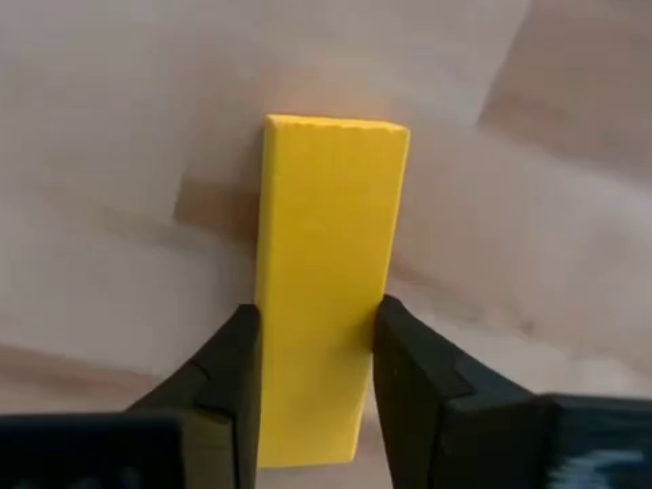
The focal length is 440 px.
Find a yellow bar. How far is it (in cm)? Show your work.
Pixel: (328, 272)
Opposite edges: (256, 289), (382, 298)
Size in pixels = √((382 − 256)² + (298 − 289)²) = 126 px
Real size ≈ 2.8 cm
Distance from the camera = focal length × real size / size in pixels = 440 × 2.8 / 126 = 9.8 cm
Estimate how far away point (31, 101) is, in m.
0.091
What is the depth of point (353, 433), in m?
0.109
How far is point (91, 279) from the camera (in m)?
0.106
